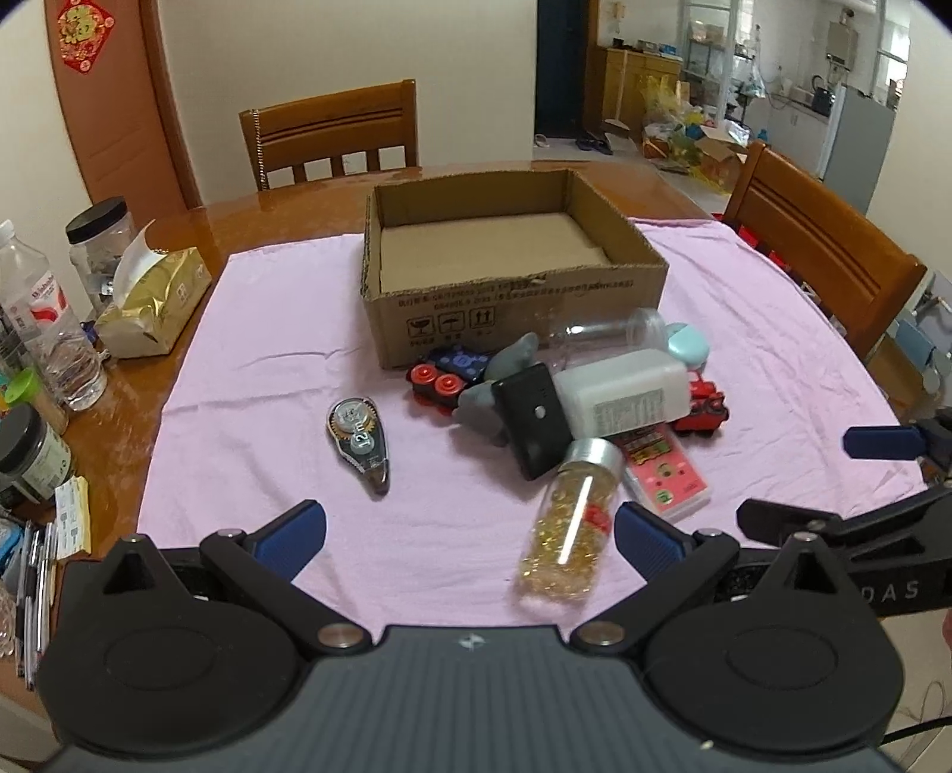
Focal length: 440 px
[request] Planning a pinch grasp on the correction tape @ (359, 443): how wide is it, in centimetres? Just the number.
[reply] 3
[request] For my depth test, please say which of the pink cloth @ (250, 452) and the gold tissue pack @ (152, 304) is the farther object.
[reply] gold tissue pack
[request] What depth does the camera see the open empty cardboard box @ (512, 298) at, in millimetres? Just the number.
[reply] 331
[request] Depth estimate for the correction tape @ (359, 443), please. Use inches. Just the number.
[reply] 12
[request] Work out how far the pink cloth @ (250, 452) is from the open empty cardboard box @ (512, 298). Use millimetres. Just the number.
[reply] 234
